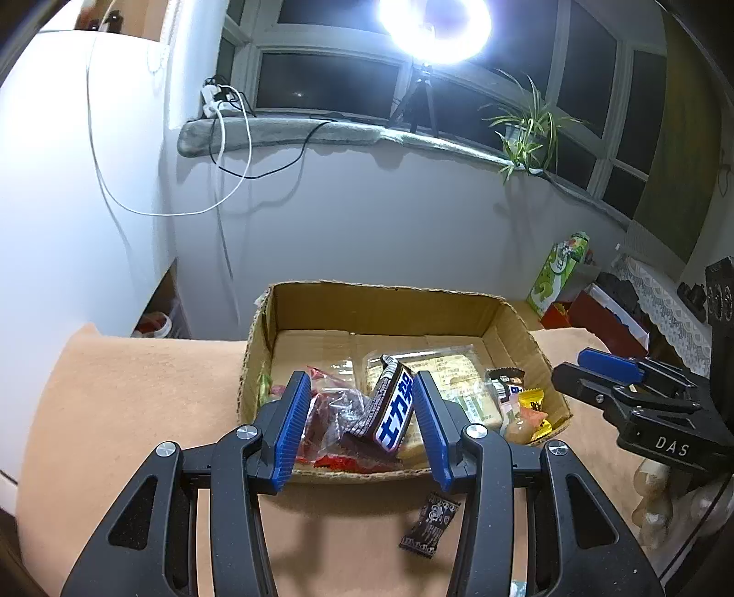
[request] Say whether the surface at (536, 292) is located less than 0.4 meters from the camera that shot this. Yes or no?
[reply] no
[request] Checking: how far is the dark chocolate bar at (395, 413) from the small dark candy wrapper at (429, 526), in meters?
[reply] 0.10 meters
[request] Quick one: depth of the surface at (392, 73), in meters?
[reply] 0.99 meters
